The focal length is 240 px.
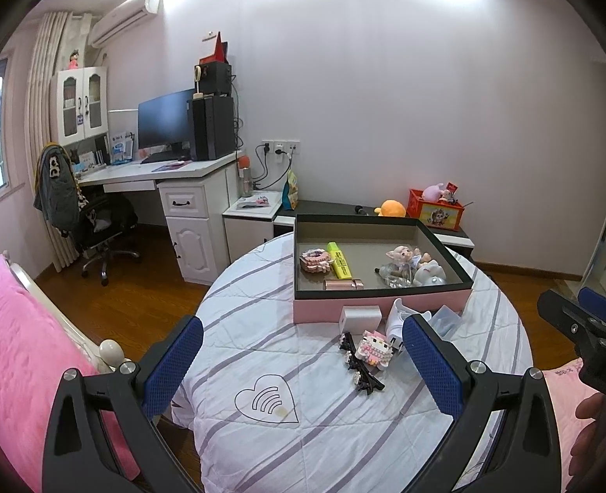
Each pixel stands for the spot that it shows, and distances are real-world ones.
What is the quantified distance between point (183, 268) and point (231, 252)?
32.8cm

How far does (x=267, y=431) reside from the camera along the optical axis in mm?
184

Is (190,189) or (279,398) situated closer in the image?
(279,398)

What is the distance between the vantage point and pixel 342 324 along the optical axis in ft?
0.97

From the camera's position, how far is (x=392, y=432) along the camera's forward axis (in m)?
0.18

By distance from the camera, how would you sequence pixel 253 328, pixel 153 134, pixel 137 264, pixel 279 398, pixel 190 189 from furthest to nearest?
pixel 137 264
pixel 153 134
pixel 190 189
pixel 253 328
pixel 279 398

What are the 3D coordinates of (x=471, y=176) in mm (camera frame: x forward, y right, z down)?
(1291, 1143, -472)

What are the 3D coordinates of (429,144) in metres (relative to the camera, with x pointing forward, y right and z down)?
(1.260, 0.794, -0.639)

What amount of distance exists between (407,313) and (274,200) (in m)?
1.24

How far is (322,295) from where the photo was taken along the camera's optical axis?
0.972ft

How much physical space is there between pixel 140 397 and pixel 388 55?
162.7cm

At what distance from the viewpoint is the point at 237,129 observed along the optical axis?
1397 mm

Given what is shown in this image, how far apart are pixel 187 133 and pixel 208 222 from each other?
2.187 feet

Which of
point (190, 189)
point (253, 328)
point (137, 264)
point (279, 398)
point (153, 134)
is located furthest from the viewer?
point (137, 264)

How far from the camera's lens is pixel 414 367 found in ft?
0.82

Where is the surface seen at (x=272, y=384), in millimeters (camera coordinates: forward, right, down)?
(233, -33, 153)

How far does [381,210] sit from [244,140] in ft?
3.20

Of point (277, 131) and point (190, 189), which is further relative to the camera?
point (277, 131)

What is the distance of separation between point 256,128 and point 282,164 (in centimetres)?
29.3

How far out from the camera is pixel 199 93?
1.02m

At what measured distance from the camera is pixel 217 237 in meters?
1.29

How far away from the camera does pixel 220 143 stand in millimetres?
1216
